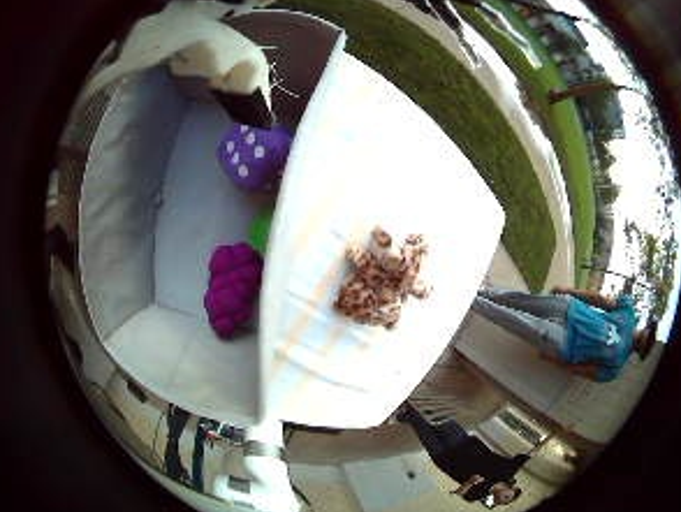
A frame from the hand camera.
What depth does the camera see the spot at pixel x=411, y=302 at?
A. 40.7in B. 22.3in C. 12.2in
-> C
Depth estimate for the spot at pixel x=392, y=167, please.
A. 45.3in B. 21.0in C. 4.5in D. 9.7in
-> D
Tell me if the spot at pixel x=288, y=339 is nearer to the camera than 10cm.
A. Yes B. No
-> B
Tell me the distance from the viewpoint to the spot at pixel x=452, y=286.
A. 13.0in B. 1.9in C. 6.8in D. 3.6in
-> A
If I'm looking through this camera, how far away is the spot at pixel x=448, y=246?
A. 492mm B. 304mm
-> B
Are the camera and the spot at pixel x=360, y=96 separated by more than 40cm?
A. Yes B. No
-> B
